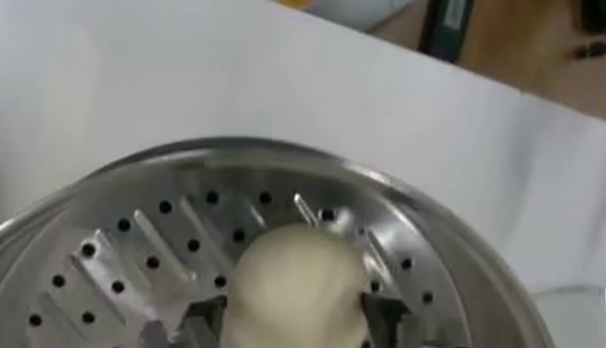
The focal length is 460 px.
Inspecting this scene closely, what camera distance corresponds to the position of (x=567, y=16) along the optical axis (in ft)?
4.208

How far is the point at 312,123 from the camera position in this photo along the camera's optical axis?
15.53 inches

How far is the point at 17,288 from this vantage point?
0.729 ft

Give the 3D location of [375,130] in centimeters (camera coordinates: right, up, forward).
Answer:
(6.1, 3.6, 40.2)

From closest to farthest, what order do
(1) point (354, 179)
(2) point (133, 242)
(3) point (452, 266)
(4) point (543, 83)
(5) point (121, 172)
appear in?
(5) point (121, 172)
(1) point (354, 179)
(2) point (133, 242)
(3) point (452, 266)
(4) point (543, 83)

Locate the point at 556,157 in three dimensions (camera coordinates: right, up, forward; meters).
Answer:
(0.231, 0.015, 0.436)

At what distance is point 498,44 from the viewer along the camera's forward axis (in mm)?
1248

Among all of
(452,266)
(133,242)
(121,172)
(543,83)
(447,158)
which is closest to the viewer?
(121,172)

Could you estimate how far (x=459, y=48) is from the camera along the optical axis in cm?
117.0

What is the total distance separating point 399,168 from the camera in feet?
1.334

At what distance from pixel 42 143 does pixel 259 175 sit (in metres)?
0.221

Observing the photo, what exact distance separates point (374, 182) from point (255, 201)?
82 millimetres

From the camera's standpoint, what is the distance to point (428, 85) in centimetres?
41.0

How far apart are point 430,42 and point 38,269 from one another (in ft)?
3.591

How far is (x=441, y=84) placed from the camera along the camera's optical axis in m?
0.412

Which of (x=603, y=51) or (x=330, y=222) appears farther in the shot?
(x=603, y=51)

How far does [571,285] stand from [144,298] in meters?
0.403

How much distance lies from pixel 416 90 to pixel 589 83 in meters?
1.148

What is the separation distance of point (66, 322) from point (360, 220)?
16.6cm

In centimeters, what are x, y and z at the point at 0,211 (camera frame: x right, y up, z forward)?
(-24.4, -3.0, 35.4)

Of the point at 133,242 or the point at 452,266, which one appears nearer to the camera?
the point at 133,242

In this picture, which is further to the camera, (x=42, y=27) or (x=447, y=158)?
(x=447, y=158)

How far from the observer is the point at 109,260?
0.232m
